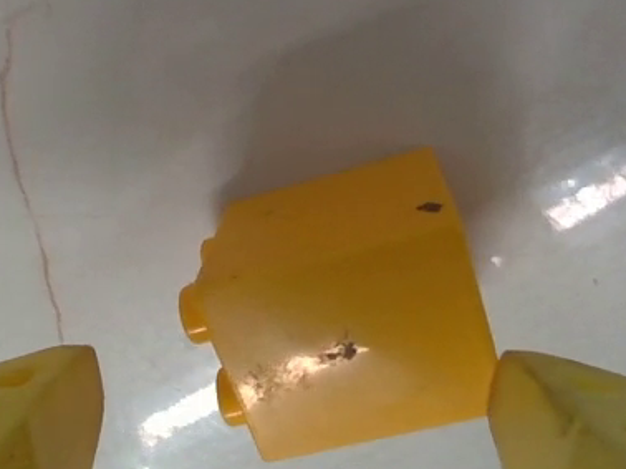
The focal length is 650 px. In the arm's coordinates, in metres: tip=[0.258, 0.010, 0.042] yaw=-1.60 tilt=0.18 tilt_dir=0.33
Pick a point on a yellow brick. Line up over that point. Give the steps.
Yellow brick: at (346, 322)
Where the gripper would land: (302, 380)
Offset right in the image ≈ 0.006 m
Offset up in the image ≈ 0.010 m
Image right, in the arm's axes = (cos(yaw), sin(yaw)) = (cos(-1.60), sin(-1.60)) = (-0.029, -1.000)
Image up, in the arm's axes = (-sin(yaw), cos(yaw)) = (1.000, -0.029)
Move = offset right × image right + offset up × image up = 0.006 × (-0.029, -1.000) + 0.010 × (1.000, -0.029) = (0.010, -0.006) m
New position = tip + move = (0.258, 0.010) + (0.010, -0.006) = (0.268, 0.004) m
Length of the move = √(0.010² + (-0.006)²) = 0.012 m
Lined up before moving (within 0.02 m)? 0.012 < 0.02, so yes
